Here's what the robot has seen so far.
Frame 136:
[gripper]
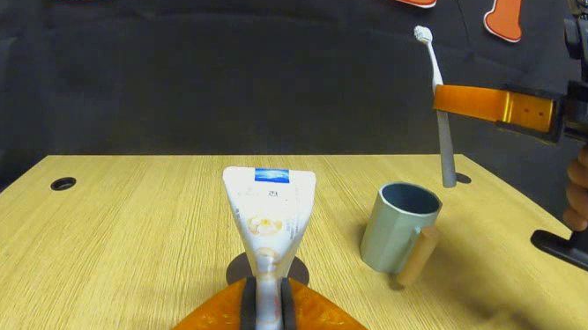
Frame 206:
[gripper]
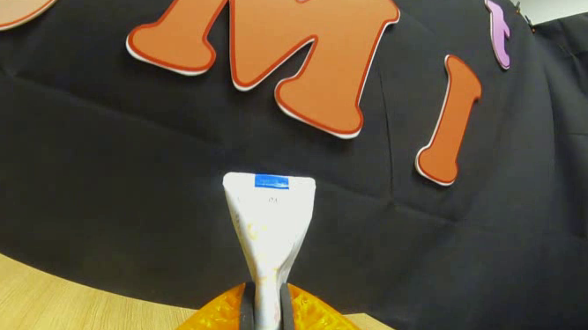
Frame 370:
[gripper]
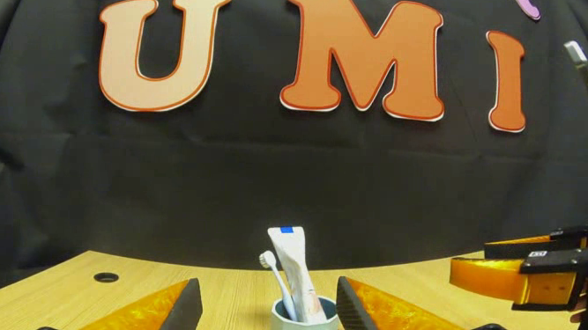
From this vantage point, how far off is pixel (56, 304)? It's about 13.0 inches away.
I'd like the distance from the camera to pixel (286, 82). Roughly 22.6 inches from the viewpoint.
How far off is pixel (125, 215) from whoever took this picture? Looks like 23.6 inches.
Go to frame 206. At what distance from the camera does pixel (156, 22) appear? Estimated at 12.5 inches.
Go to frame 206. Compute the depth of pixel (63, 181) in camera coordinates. The depth is 12.6 inches.
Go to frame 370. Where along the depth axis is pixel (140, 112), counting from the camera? I'd estimate 21.5 inches.
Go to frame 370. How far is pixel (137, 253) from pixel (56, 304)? The distance is about 12.1 inches.
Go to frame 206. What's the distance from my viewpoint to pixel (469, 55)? Maybe 23.5 inches.
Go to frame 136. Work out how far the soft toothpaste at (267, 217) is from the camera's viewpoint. That's 5.3 inches.
